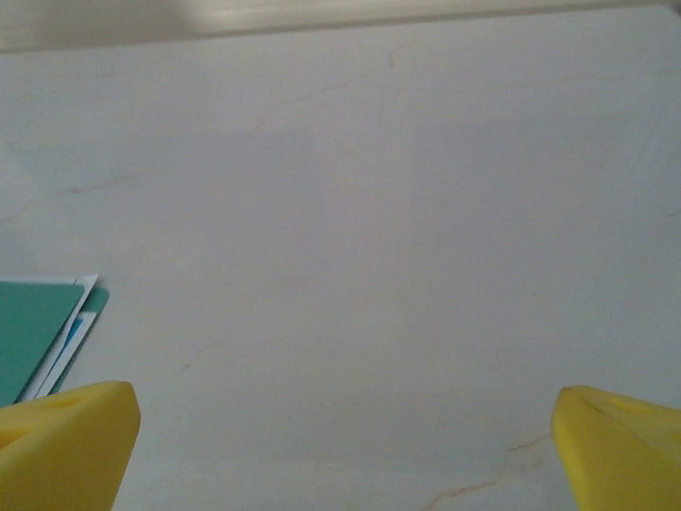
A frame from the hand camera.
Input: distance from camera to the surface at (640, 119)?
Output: ~25.9 centimeters
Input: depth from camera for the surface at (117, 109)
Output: ~33.2 centimeters
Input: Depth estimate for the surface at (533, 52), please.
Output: ~33.0 centimeters
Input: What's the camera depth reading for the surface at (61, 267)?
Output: ~21.9 centimeters
